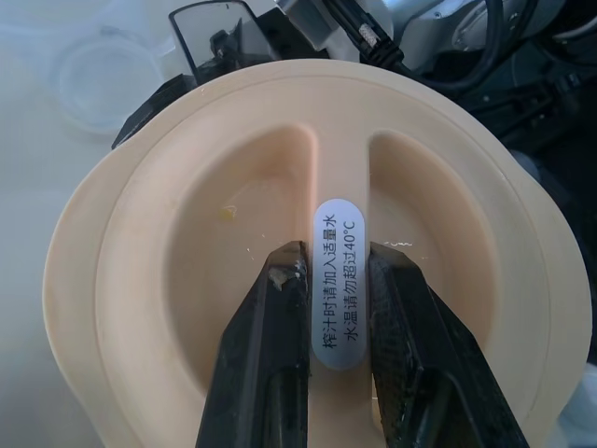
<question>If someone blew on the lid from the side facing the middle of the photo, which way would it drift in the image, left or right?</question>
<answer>left</answer>
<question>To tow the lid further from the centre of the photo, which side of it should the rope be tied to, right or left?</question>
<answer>left</answer>
